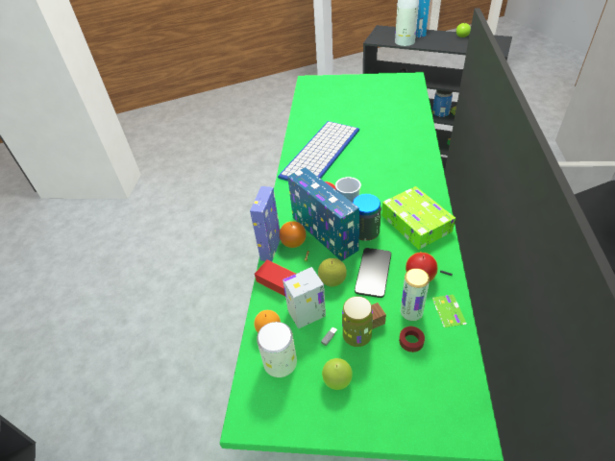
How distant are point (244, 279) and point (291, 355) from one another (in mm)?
1315

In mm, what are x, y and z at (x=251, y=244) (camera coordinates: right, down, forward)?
(-298, 74, 2396)

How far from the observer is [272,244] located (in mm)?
1202

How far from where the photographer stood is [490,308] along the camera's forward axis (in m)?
1.483

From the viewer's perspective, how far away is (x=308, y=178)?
121.2 cm

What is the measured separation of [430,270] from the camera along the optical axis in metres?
1.087

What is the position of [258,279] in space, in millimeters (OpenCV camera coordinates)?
(-127, 127, 1162)

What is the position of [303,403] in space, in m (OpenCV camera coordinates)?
(-0.009, 0.359, 0.936)

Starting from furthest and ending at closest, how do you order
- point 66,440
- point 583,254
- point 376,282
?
point 66,440
point 376,282
point 583,254

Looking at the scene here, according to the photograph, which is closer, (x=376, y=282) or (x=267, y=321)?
(x=267, y=321)

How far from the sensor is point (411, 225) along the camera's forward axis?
47.48 inches

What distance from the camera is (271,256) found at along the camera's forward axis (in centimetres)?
120.6

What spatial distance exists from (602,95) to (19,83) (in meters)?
2.929

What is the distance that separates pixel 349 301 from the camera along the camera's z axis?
97.8 centimetres

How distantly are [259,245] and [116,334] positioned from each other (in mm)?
1223

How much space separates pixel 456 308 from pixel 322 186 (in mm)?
450

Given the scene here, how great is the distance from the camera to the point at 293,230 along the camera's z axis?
1207mm

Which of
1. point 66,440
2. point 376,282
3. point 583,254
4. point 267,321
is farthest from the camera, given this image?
point 66,440

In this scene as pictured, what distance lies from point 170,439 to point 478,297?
1.259 metres

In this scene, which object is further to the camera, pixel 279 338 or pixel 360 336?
pixel 360 336

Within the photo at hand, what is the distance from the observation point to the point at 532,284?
44.51 inches

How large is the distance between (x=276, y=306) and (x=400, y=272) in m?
0.330

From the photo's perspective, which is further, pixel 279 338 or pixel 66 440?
pixel 66 440
